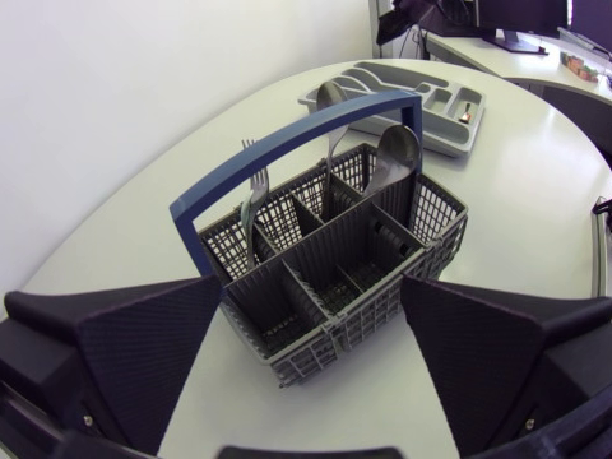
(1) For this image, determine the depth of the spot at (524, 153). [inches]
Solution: 18.3 in or so.
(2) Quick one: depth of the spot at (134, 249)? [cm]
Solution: Approximately 49.3 cm.
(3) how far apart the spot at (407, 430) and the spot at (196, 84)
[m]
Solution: I'd say 0.857 m.
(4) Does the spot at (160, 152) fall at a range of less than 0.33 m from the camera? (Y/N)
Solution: N
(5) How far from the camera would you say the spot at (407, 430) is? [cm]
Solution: Roughly 21.3 cm.
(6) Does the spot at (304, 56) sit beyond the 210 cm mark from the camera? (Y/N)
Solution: N
